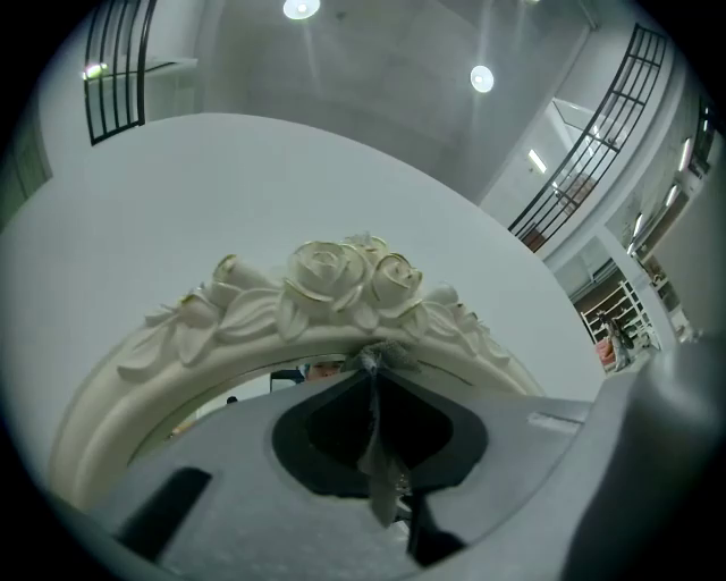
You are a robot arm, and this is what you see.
Q: Going by depth from the camera, is the rose carving at (339, 284) the nearer one relative to point (499, 191)? (yes/no)
A: yes
Q: What is the Euclidean distance between the rose carving at (339, 284) and point (224, 293)? (Unit: m) Digits only.
A: 0.070
Q: Is point (462, 306) at less than 0.3 m from the camera? (yes/no)
A: yes
Q: Which is at less depth: point (458, 146) or point (351, 300)?
A: point (351, 300)
Q: For this photo, is point (463, 183) or point (224, 293) closer to the camera?
A: point (224, 293)
